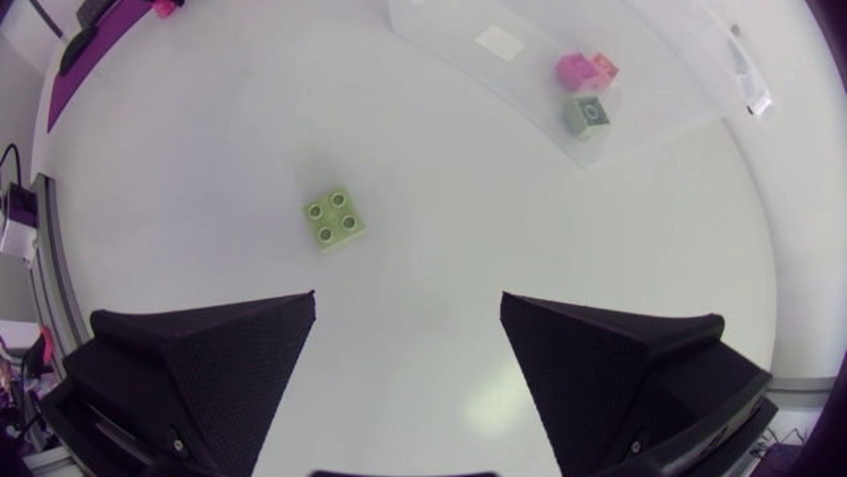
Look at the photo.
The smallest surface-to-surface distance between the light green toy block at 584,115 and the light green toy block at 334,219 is 18.6 centimetres.
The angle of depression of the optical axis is 79°.
